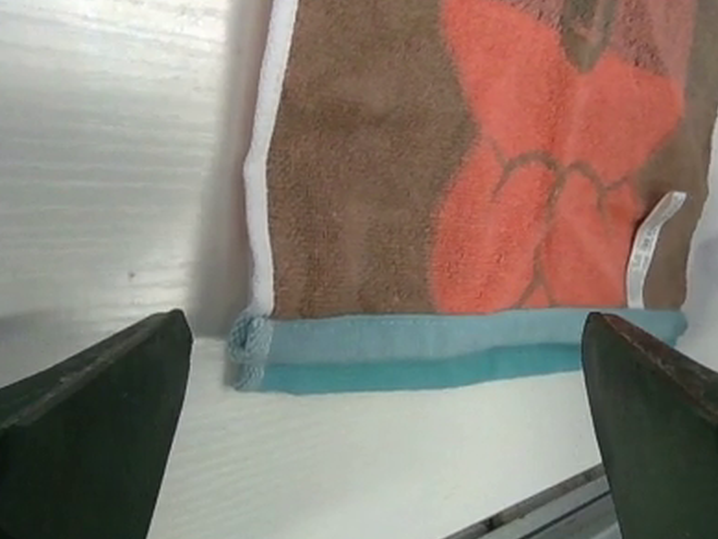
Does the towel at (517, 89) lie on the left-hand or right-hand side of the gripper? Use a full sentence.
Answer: For alignment with the towel at (517, 89), the direction of travel is right.
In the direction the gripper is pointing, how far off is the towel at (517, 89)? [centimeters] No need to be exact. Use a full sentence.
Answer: Depth-wise, along the approach, the towel at (517, 89) lies in front of the fingers by 12 cm.
